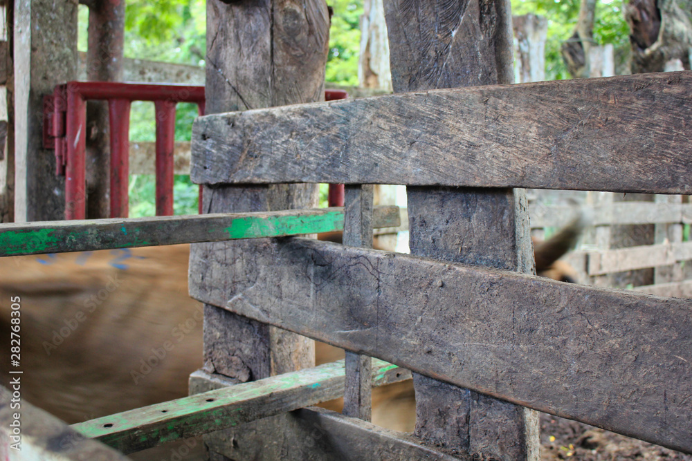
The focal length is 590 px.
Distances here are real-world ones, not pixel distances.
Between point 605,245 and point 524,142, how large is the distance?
18.3ft

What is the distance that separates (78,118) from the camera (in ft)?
10.0

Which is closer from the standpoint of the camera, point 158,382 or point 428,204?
point 428,204

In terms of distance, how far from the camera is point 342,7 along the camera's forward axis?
13562 mm

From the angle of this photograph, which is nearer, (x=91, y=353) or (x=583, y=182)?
(x=583, y=182)

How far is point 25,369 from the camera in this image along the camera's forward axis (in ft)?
7.55

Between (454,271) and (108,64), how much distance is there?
10.8 feet

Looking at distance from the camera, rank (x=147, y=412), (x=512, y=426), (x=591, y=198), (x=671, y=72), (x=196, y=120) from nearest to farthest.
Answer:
1. (x=671, y=72)
2. (x=512, y=426)
3. (x=147, y=412)
4. (x=196, y=120)
5. (x=591, y=198)

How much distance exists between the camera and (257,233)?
170cm

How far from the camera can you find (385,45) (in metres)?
6.89

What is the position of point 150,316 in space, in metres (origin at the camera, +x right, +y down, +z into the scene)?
(-0.84, 0.37, 2.54)

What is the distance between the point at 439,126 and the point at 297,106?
1.76ft

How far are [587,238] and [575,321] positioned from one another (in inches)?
265

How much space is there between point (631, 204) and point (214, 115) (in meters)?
5.57

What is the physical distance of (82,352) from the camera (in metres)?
2.39

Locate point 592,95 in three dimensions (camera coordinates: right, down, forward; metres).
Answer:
(0.49, -0.27, 1.18)

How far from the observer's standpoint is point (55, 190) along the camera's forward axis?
10.8 feet

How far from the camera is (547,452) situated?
3121 mm

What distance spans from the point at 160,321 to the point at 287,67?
3.99ft

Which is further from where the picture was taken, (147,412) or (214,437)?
(214,437)

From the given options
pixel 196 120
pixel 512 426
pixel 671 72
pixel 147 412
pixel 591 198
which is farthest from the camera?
pixel 591 198

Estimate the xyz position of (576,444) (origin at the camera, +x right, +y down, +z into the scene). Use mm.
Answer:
(1267, 1178, 3260)

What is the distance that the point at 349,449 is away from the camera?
1.78 meters
